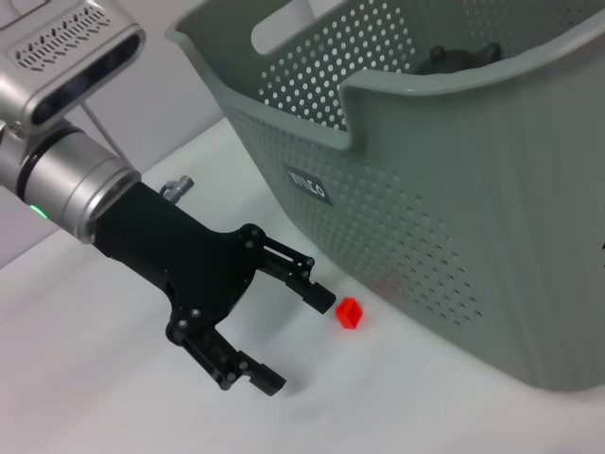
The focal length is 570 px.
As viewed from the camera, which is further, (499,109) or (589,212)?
(589,212)

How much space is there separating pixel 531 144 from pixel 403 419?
19.5 centimetres

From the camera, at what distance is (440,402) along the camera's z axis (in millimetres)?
324

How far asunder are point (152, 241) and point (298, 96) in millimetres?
232

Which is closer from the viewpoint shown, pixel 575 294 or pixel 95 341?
pixel 575 294

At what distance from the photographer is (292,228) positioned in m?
0.52

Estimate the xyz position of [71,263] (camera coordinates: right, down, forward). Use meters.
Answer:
(-0.267, 0.037, 0.651)

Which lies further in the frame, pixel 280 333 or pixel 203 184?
pixel 203 184

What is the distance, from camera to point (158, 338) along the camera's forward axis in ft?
1.58

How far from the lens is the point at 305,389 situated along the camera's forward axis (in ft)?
1.22

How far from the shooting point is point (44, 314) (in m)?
0.59

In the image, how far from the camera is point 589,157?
195 millimetres

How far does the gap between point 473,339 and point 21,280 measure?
0.56 m

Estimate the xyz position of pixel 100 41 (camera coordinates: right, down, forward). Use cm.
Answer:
(-10.5, -9.6, 29.2)

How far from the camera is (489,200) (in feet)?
0.69

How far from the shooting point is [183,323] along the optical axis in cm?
31.4

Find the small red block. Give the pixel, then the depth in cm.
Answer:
[350, 311], 38.6 cm

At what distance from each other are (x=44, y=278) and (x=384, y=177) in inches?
20.48
